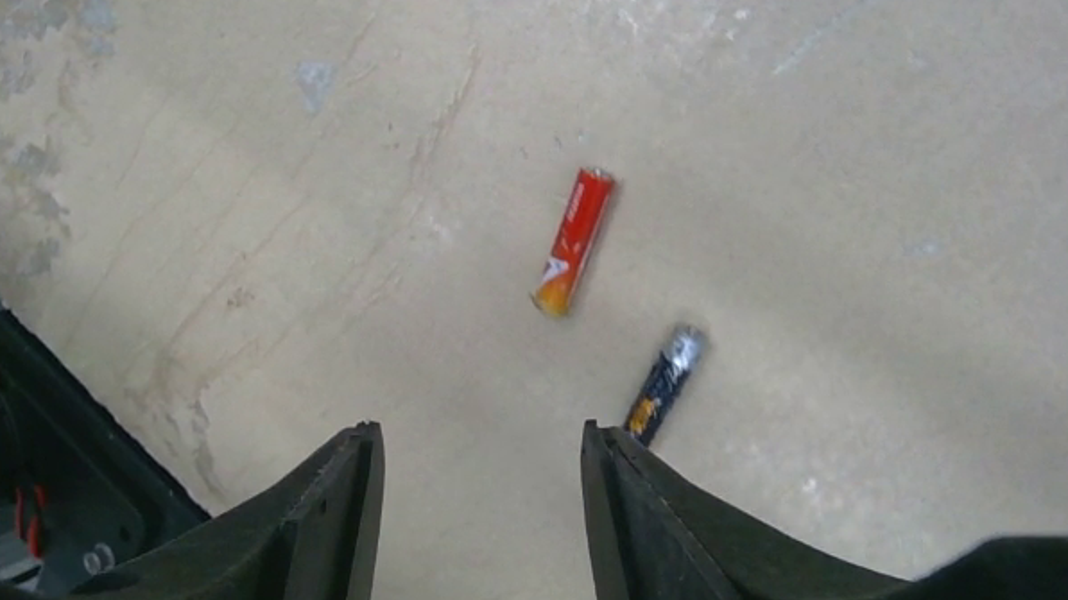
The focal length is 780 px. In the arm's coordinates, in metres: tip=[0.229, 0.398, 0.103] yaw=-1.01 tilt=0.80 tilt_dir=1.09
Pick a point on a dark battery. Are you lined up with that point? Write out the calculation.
Dark battery: pixel (681, 351)
Going straight down, the gripper lands at: (626, 341)
Gap right in the picture ≈ 0.018 m
Gap up in the picture ≈ 0.000 m
Picture right, in the arm's axes = (cos(yaw), sin(yaw)) = (cos(-1.01), sin(-1.01)) = (0.532, -0.847)
Picture up, in the arm's axes = (-sin(yaw), cos(yaw)) = (0.847, 0.532)
Move = gap right * picture right + gap up * picture up = 0.018 * (0.532, -0.847) + 0.000 * (0.847, 0.532) = (0.010, -0.015) m
Goal = tip + move = (0.229, 0.398) + (0.010, -0.015) = (0.239, 0.383) m
Distance to move = sqrt(0.010^2 + (-0.015)^2) = 0.018 m
Lined up (within 0.02 m)? 0.018 < 0.02, so yes
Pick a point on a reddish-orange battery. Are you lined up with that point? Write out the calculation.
Reddish-orange battery: pixel (597, 183)
Going straight down, the gripper lands at: (626, 341)
Gap right in the picture ≈ -0.006 m
Gap up in the picture ≈ 0.045 m
Picture right, in the arm's axes = (cos(yaw), sin(yaw)) = (cos(-1.01), sin(-1.01)) = (0.532, -0.847)
Picture up, in the arm's axes = (-sin(yaw), cos(yaw)) = (0.847, 0.532)
Move = gap right * picture right + gap up * picture up = -0.006 * (0.532, -0.847) + 0.045 * (0.847, 0.532) = (0.035, 0.029) m
Goal = tip + move = (0.229, 0.398) + (0.035, 0.029) = (0.264, 0.427) m
Distance to move = sqrt(0.035^2 + 0.029^2) = 0.045 m
Lined up (within 0.02 m)? 0.045 >= 0.02, so no
